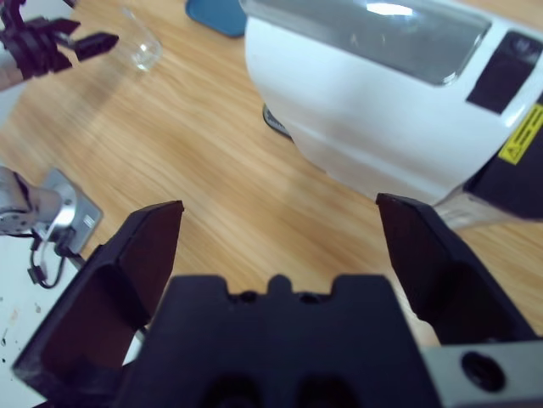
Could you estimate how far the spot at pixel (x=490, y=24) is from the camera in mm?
133 mm.
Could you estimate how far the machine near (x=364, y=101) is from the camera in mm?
169 mm.
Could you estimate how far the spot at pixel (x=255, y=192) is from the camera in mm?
402 mm.
